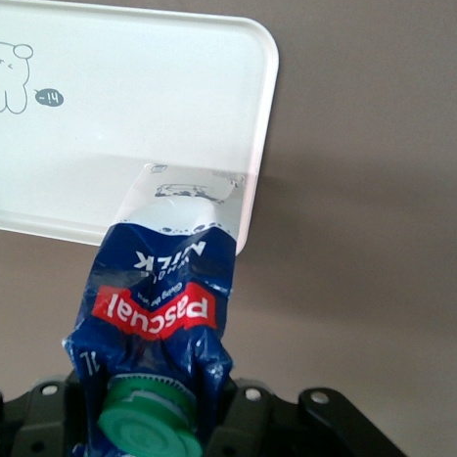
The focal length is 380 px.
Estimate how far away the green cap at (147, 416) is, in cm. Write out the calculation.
Actual size ≈ 3.0 cm
Edge pixels: (100, 416), (194, 416)
Apparent size = 194 - 100 = 94 px
Distance from the camera = focal length × actual size / apparent size = 380 × 3.0 / 94 = 12.1 cm
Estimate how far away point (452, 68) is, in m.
0.297
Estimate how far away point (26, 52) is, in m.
0.346
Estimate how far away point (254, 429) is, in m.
0.098
